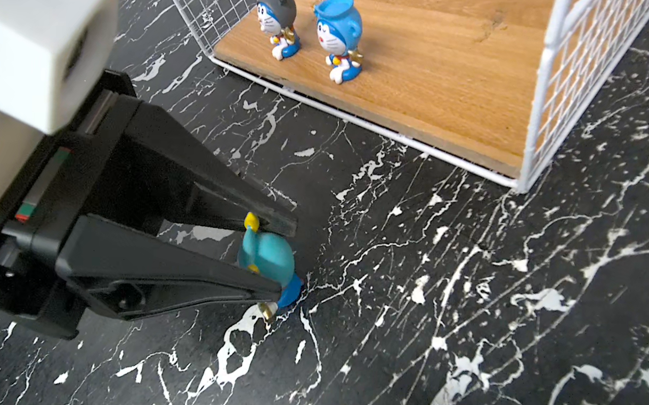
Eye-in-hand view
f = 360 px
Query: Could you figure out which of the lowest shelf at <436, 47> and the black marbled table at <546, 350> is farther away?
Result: The lowest shelf.
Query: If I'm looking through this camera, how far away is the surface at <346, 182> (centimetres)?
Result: 22.7 cm.
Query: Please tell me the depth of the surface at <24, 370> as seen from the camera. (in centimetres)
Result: 22.9 cm.
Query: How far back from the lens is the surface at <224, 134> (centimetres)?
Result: 29.3 cm.
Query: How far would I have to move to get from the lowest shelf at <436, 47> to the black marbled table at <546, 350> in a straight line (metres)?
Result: 0.187 m.
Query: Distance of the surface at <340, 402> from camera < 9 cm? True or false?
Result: False.
